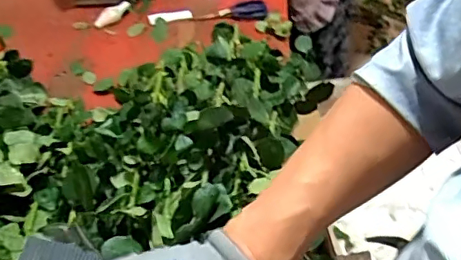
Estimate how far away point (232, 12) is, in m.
1.14
